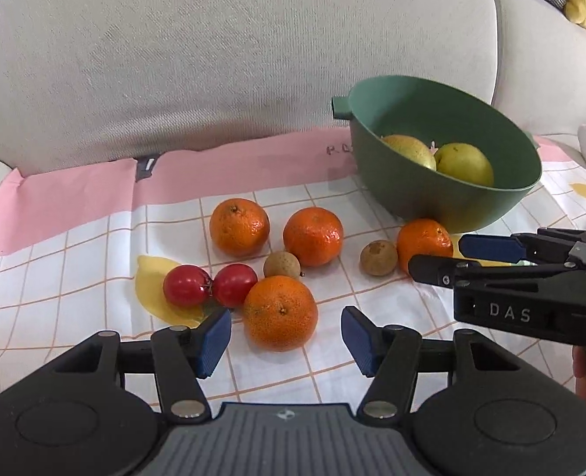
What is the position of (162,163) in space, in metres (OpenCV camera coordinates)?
(-0.137, -0.078, 0.318)

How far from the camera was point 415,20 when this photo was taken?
0.35 metres

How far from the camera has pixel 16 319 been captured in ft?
0.64

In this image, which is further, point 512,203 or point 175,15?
point 175,15

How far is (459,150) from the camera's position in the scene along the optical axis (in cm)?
27.4

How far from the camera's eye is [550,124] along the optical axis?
1.704 feet

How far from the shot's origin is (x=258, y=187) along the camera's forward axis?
304 millimetres

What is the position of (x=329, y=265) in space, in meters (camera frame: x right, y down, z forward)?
(0.028, 0.021, 0.253)

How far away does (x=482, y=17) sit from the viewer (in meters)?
0.37

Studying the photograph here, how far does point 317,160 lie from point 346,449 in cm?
31.0

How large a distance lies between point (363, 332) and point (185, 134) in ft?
1.08

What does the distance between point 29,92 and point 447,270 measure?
45.4cm

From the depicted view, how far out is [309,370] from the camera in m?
0.20

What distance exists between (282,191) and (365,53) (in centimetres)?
22.4

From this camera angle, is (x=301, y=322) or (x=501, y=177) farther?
(x=501, y=177)

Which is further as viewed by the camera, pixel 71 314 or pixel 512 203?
pixel 512 203

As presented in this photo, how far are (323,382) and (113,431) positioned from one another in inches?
6.67

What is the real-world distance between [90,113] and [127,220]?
164mm

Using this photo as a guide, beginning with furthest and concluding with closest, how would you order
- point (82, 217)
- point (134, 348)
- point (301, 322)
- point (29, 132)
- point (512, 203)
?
point (29, 132)
point (82, 217)
point (512, 203)
point (301, 322)
point (134, 348)

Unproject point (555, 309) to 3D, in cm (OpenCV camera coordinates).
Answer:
(10.6, 2.9, 9.8)

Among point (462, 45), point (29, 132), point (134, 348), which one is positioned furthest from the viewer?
point (462, 45)

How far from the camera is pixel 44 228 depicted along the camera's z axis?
0.26 metres

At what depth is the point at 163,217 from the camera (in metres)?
0.27
